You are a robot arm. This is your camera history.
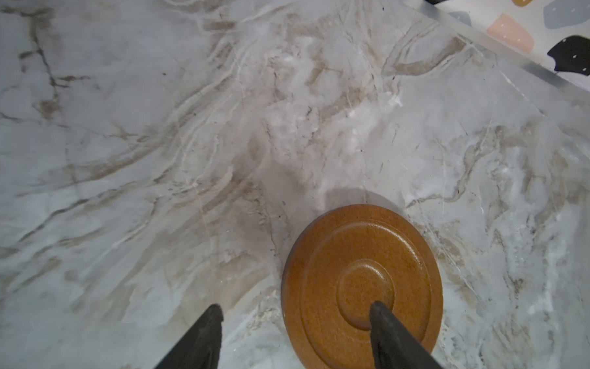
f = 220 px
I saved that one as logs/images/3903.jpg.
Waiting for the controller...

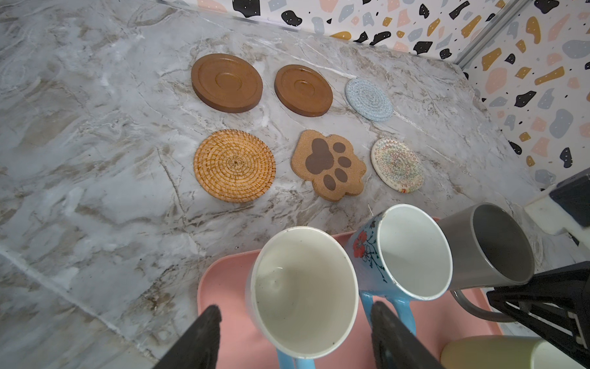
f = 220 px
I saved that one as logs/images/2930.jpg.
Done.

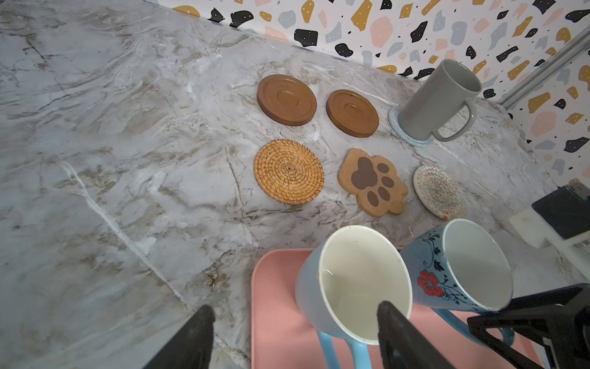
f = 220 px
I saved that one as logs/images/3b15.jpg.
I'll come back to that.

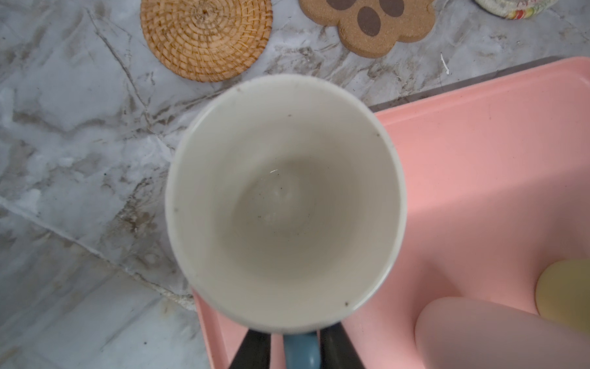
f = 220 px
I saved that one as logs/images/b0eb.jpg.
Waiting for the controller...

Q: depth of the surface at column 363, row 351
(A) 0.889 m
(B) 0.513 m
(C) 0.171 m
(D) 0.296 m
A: C
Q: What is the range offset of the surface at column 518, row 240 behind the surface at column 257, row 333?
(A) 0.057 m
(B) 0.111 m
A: B
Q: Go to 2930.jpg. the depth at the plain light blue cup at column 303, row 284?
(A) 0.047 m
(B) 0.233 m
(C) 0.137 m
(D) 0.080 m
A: B
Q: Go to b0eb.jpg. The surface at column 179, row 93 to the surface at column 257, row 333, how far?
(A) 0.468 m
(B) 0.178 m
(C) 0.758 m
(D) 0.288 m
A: B
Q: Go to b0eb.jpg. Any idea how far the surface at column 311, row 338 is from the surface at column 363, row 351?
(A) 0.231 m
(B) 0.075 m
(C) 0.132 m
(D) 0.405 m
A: C
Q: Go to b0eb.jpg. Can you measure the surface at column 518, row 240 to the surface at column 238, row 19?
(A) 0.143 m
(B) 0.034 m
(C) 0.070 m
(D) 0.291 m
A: D
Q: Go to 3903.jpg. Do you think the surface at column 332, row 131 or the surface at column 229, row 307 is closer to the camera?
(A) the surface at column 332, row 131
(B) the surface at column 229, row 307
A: B
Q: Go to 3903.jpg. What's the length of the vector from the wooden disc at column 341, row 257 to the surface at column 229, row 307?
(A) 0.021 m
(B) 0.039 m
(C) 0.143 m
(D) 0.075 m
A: D
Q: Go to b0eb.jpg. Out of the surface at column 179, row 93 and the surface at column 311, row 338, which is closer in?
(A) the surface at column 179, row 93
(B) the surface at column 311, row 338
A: B
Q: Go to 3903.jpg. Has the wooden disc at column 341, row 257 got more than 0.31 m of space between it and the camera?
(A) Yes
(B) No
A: B
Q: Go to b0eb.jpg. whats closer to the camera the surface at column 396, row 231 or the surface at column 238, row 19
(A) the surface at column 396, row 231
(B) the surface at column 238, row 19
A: A
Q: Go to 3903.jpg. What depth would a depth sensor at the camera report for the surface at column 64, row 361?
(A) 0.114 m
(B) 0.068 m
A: A
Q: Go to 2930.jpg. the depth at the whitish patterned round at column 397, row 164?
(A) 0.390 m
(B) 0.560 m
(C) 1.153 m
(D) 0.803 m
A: A
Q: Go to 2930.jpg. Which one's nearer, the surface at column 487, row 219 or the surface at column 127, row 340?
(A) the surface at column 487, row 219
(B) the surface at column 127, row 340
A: B
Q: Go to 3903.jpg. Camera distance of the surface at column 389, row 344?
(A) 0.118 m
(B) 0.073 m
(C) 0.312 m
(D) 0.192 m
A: B
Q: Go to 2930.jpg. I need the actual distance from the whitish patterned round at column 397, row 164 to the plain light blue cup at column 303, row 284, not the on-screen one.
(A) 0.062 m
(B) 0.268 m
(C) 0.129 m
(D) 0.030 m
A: B
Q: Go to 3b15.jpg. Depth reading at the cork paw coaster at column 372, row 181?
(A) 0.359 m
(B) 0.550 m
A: A
